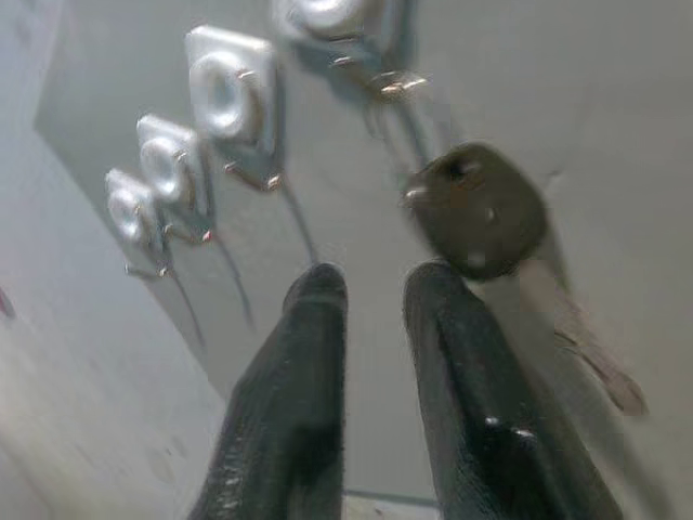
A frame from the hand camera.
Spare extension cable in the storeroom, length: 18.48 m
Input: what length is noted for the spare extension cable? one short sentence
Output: The spare extension cable is 18.48 m long.
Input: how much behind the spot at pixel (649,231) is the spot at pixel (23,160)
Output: 21.1 centimeters
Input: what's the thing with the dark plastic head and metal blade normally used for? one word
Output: Unlocking
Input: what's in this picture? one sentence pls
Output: Two black gripper fingers point at a grey surface with a row of silver metal hooks and a key with a dark plastic head.
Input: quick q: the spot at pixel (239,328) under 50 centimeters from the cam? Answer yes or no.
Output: Yes
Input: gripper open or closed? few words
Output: Open, fingers apart
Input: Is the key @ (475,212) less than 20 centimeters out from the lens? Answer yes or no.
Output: Yes
